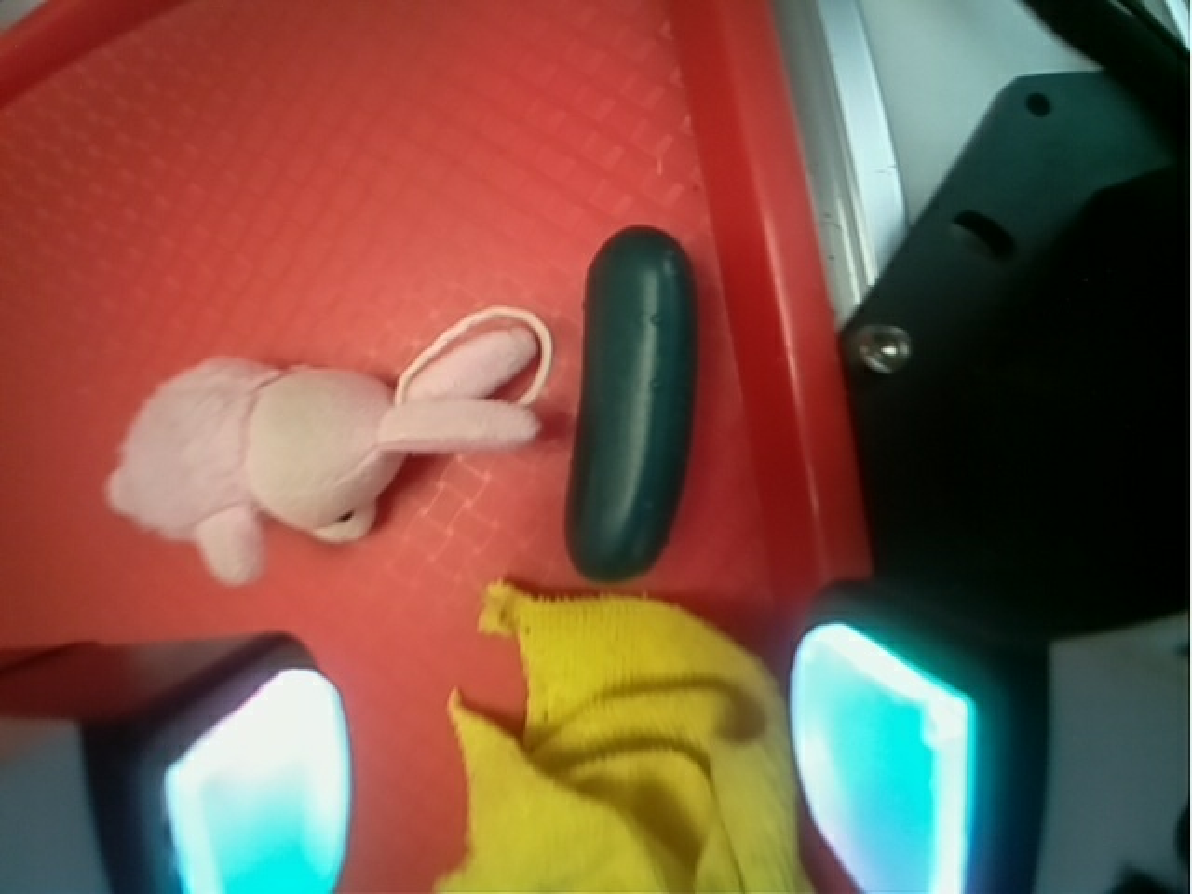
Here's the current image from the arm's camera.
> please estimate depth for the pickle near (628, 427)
12.2 cm
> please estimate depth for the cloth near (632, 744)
13.3 cm
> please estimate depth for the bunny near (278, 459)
12.5 cm
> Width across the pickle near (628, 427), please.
2.3 cm
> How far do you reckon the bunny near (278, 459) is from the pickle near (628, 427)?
7.2 cm
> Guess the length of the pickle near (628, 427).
7.1 cm
